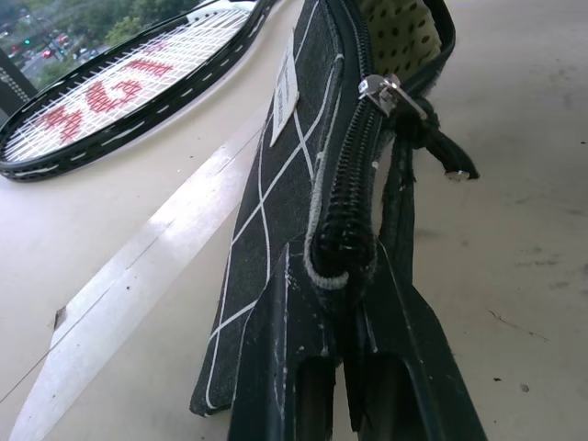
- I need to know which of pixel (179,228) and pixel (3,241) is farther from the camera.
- Pixel (3,241)
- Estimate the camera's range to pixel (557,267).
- 5.3 inches
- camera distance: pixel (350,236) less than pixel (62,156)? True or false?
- True
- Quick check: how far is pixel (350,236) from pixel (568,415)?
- 3.9 inches
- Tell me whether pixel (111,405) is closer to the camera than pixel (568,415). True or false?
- False
